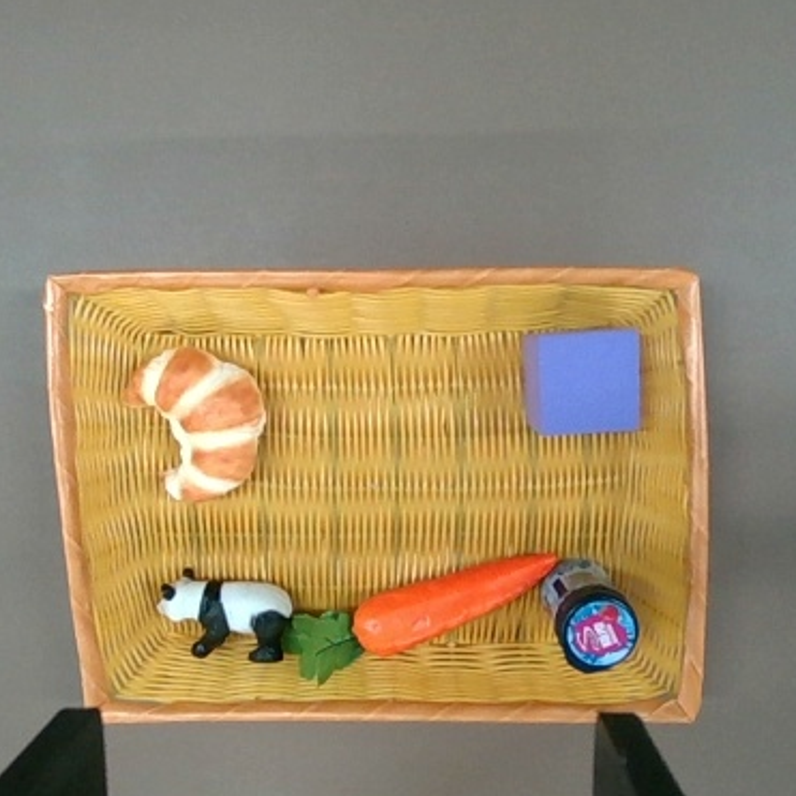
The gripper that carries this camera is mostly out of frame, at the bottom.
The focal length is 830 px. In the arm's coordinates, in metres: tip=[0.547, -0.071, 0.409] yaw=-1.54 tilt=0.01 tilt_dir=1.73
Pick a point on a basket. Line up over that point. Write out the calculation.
Basket: pixel (406, 470)
Spot straight below the gripper: (393, 484)
Error right in the image ~ 0.009 m
Error up in the image ~ 0.009 m
Image right, in the arm's axes = (cos(yaw), sin(yaw)) = (cos(-1.54), sin(-1.54)) = (0.031, -1.000)
Image up, in the arm's axes = (-sin(yaw), cos(yaw)) = (1.000, 0.031)
Move = error right * image right + error up * image up = 0.009 * (0.031, -1.000) + 0.009 * (1.000, 0.031) = (0.009, -0.009) m
Target = tip + move = (0.547, -0.071) + (0.009, -0.009) = (0.556, -0.080) m
Distance to move = sqrt(0.009**2 + (-0.009)**2) = 0.013 m
Lined up already (within 0.02 m)? 0.013 < 0.02, so yes
